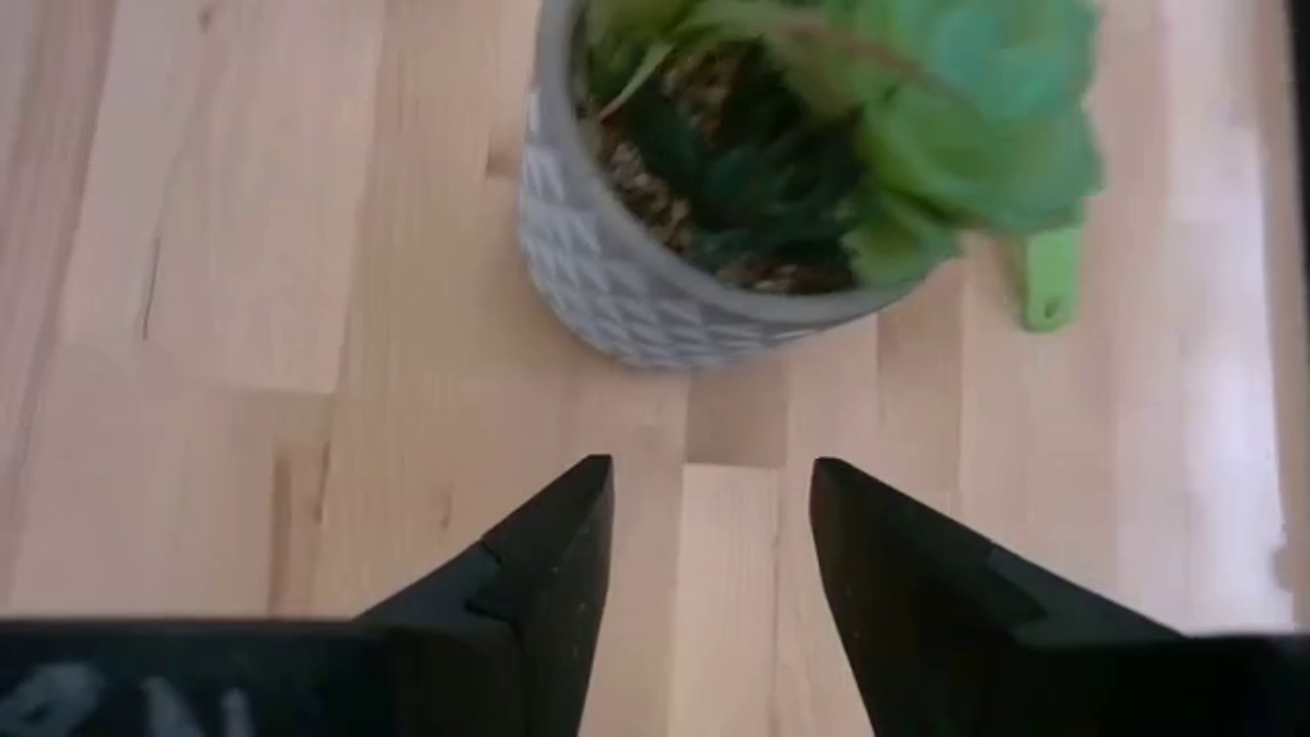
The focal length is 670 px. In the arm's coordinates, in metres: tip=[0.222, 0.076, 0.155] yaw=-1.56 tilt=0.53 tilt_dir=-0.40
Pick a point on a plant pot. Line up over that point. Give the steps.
Plant pot: at (643, 306)
Where the gripper would land: (584, 465)
Error right in the picture: about 0.003 m
Error up in the picture: about 0.046 m
Picture right, in the arm's axes = (cos(yaw), sin(yaw)) = (cos(-1.56), sin(-1.56)) = (0.011, -1.000)
Picture up, in the arm's axes = (-sin(yaw), cos(yaw)) = (1.000, 0.011)
Move = error right * picture right + error up * picture up = 0.003 * (0.011, -1.000) + 0.046 * (1.000, 0.011) = (0.046, -0.002) m
Goal = tip + move = (0.222, 0.076) + (0.046, -0.002) = (0.268, 0.074) m
Length of the move = sqrt(0.046^2 + (-0.002)^2) = 0.046 m
Lined up to begin with (within 0.02 m)? 0.046 >= 0.02, so no
